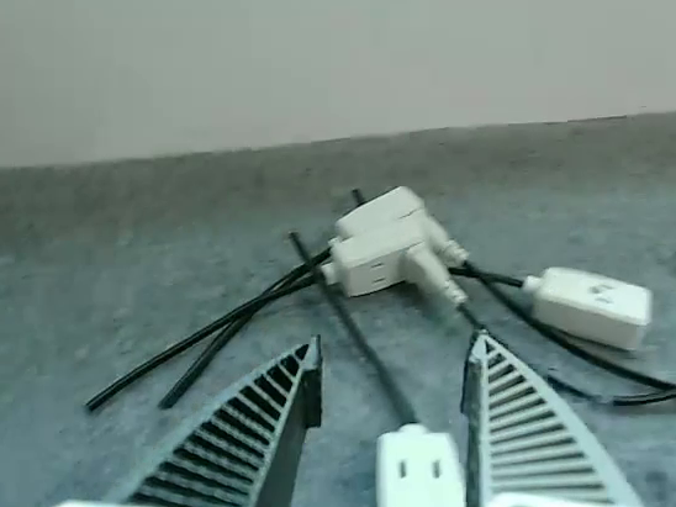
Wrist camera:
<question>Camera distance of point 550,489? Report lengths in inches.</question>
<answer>Roughly 3 inches from the viewpoint.</answer>
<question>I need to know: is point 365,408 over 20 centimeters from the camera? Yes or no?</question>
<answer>yes</answer>
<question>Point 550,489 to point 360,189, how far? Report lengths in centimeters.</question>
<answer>About 40 centimeters apart.</answer>
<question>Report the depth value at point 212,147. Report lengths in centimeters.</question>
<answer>52 centimeters.</answer>
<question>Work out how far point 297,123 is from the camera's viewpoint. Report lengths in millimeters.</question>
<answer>Roughly 513 millimeters from the viewpoint.</answer>
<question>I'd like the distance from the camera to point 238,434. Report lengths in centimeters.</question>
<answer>10 centimeters from the camera.</answer>
